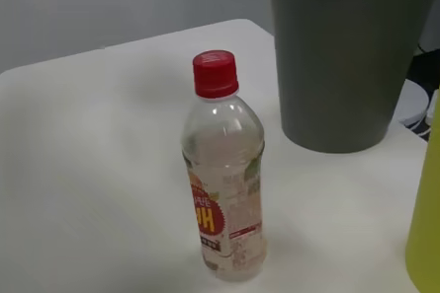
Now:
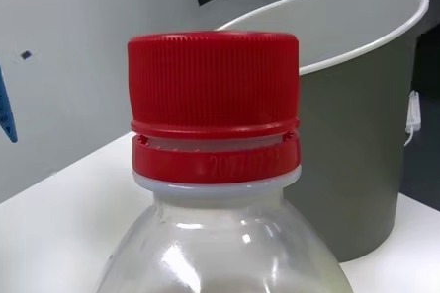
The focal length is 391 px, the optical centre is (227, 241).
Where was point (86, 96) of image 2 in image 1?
out of view
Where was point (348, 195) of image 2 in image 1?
[353, 89]
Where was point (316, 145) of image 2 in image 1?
[341, 34]
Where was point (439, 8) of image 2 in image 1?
out of view
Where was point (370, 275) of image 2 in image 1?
[351, 164]
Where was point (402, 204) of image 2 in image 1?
[393, 128]
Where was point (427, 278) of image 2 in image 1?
[392, 174]
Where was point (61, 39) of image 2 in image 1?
out of view
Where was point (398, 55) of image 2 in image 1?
out of view
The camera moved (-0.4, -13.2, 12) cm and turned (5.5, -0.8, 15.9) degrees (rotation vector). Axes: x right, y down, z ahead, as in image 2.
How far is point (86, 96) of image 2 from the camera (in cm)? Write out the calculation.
Same point in image 1: out of view, so can't triangulate
Depth by eye ≈ 154.6 cm
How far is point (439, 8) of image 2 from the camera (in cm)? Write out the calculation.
Same point in image 1: out of view, so can't triangulate
Depth by eye ≈ 228.6 cm
